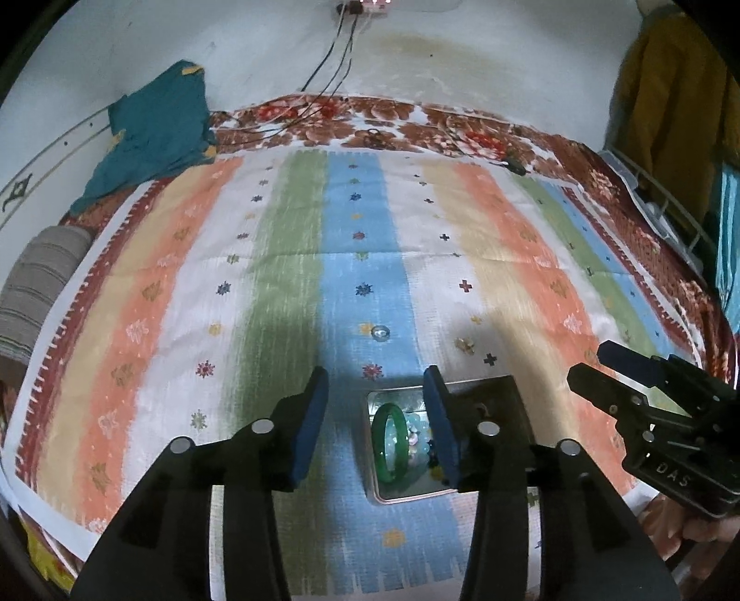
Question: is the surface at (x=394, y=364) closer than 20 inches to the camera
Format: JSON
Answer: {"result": true}

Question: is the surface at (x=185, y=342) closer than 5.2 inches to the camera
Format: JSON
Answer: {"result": false}

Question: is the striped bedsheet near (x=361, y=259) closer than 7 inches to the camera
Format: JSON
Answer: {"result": false}

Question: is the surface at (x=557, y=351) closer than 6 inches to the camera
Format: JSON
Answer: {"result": false}

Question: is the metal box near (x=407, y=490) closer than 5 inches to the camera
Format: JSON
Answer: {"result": false}

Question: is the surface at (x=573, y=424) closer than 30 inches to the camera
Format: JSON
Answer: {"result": true}

